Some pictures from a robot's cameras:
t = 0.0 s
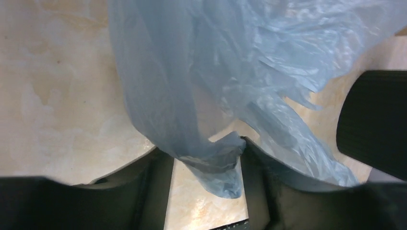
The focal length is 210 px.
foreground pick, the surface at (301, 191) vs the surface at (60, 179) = The surface at (301, 191).
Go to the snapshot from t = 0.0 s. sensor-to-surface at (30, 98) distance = 12.4 centimetres.
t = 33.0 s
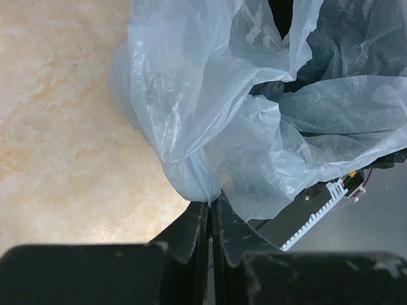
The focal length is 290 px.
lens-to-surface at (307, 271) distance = 3.1 centimetres.
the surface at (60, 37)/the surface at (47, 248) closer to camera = The surface at (47, 248).
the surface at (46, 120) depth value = 37.8 centimetres.
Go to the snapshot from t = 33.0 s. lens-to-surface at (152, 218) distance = 41.8 centimetres.
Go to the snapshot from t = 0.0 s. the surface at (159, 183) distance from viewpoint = 9.7 centimetres.
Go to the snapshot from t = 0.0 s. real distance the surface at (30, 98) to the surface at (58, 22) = 4.9 centimetres.
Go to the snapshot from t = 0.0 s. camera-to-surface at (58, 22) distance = 12.2 centimetres.
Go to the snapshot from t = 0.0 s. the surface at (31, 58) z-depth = 11.9 centimetres.
